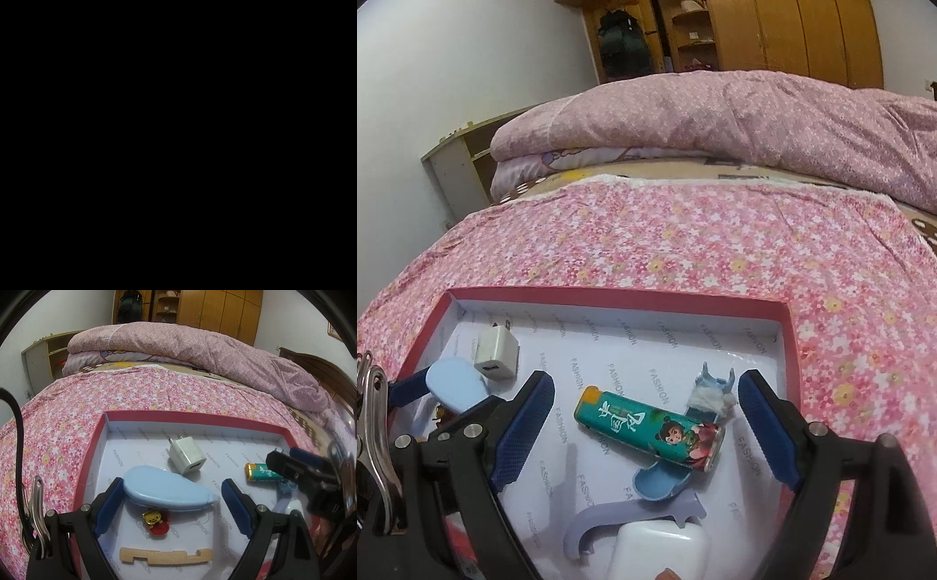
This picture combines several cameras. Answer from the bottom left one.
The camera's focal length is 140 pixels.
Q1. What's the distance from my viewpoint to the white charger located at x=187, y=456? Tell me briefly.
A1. The camera sees the white charger located at x=187, y=456 at a depth of 12.3 centimeters.

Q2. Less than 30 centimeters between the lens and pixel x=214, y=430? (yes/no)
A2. Yes

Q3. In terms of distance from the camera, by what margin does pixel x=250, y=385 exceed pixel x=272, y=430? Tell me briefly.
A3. Compared with pixel x=272, y=430, pixel x=250, y=385 is farther from the lens by 31.2 centimeters.

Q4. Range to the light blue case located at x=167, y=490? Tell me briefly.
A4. The depth of the light blue case located at x=167, y=490 is 10.2 centimeters.

